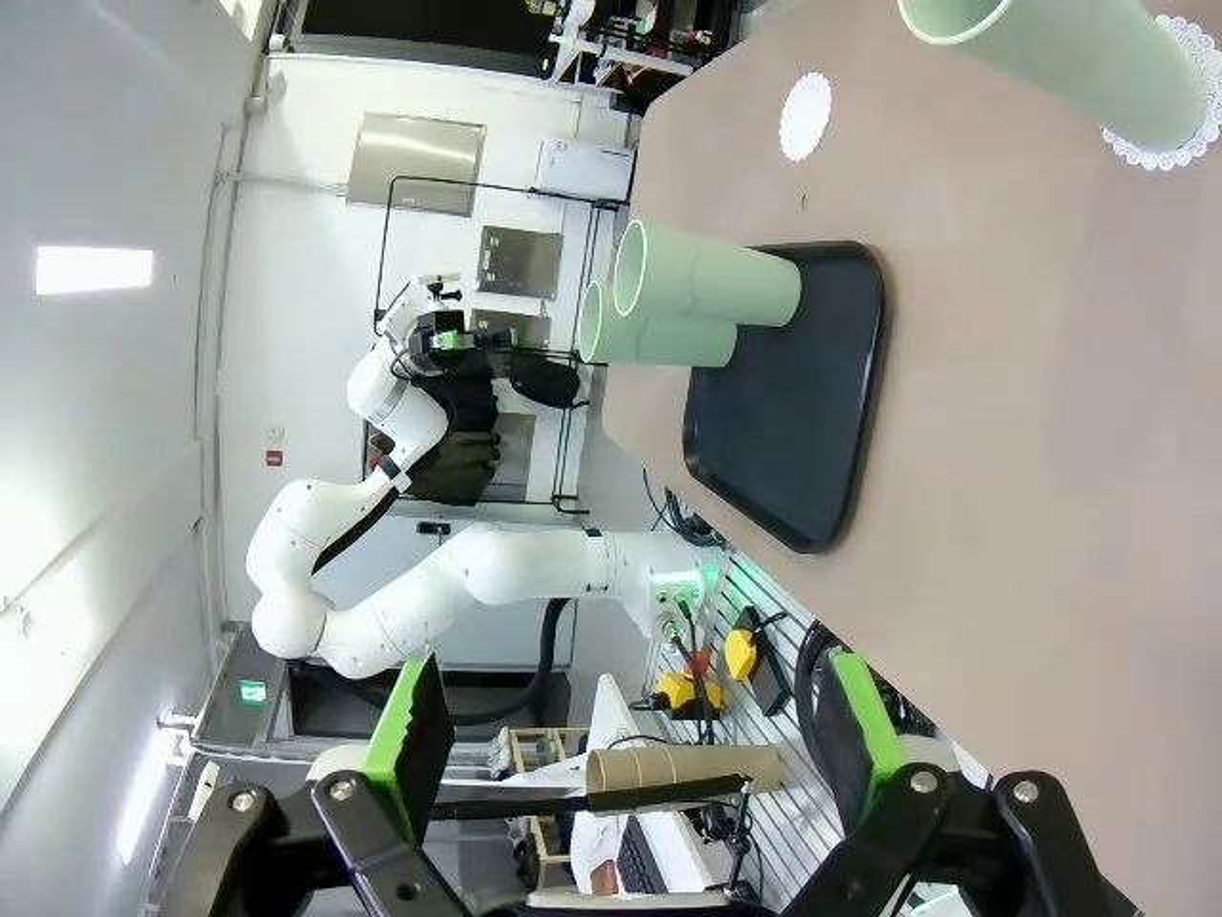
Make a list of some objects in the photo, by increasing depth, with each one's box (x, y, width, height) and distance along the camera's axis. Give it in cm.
light green cup: [615, 220, 185, 107], 55.9 cm
white paper doily: [779, 73, 53, 89], 60.3 cm
black tray: [684, 243, 202, 309], 64.2 cm
light green cup: [579, 281, 158, 86], 68.4 cm
cardboard tube: [586, 745, 195, 48], 79.2 cm
laptop: [588, 674, 145, 220], 95.1 cm
green exit sign: [239, 680, 28, 25], 436.2 cm
metal clothes rack: [374, 174, 254, 342], 467.9 cm

